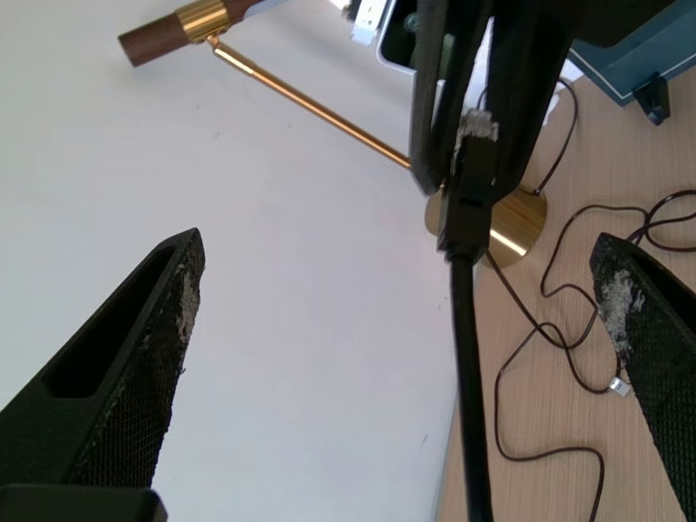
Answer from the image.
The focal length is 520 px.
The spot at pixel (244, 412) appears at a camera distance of 49.4 centimeters.
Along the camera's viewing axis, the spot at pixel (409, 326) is 62.0 centimeters out.
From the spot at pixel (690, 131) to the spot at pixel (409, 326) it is 35.5 centimeters.
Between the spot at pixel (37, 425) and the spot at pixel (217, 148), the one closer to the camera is the spot at pixel (37, 425).
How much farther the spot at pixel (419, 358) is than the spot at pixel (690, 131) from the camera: 10.9 centimeters.
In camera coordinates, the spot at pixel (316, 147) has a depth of 65.6 centimeters.
